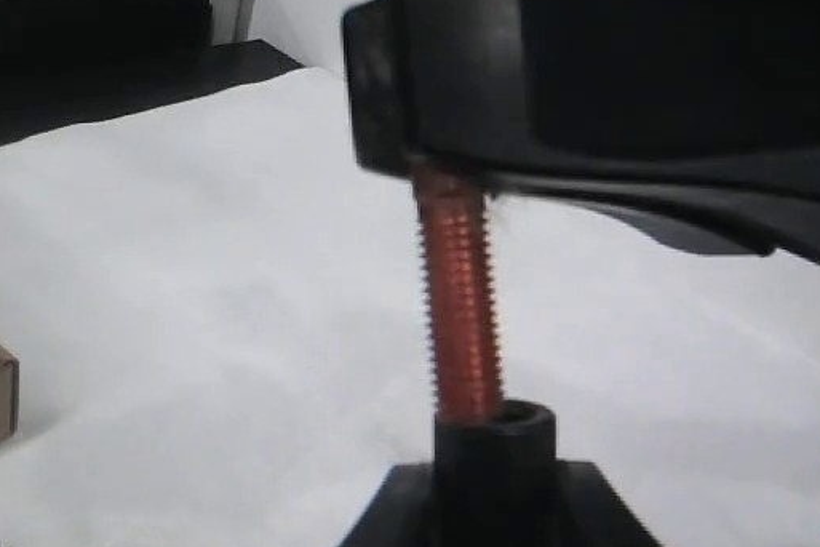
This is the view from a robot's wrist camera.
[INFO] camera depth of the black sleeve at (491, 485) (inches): 4.1
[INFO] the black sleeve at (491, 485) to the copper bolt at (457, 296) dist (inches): 1.0
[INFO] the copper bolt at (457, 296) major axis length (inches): 1.3
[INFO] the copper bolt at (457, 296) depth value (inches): 4.1
